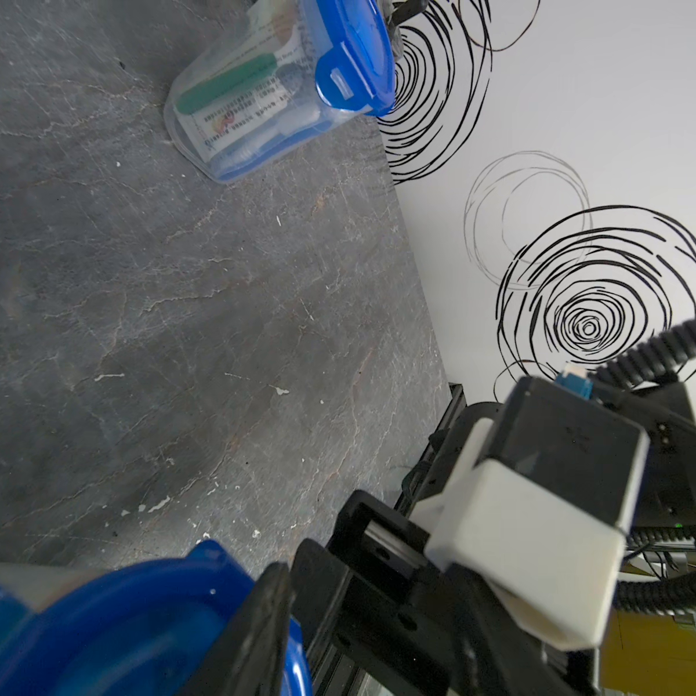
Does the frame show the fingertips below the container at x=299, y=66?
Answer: Yes
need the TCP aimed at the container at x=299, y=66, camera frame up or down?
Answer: Up
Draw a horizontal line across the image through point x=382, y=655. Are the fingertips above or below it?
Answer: Above
